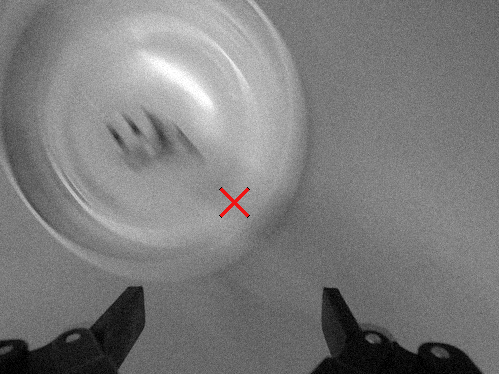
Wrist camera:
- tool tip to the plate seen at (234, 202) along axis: 4.9 centimeters
